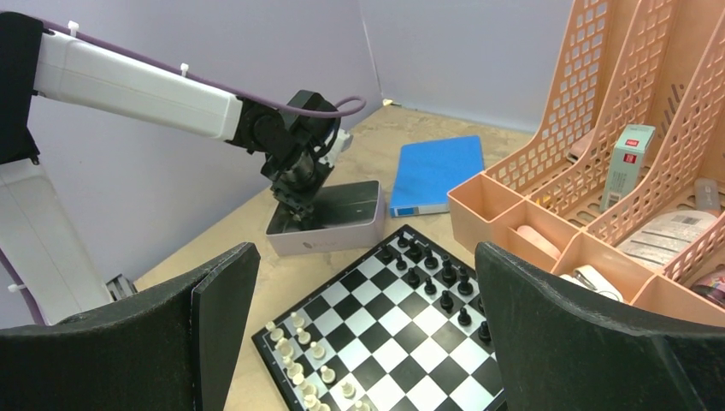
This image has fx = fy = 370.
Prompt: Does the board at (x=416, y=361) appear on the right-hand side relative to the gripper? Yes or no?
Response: yes

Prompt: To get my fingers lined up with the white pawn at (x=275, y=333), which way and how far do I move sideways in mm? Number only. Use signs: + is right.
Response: -122

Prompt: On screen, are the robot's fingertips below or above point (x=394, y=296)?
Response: above

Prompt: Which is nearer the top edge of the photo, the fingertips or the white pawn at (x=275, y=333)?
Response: the fingertips

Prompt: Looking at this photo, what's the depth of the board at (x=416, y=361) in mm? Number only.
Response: 419

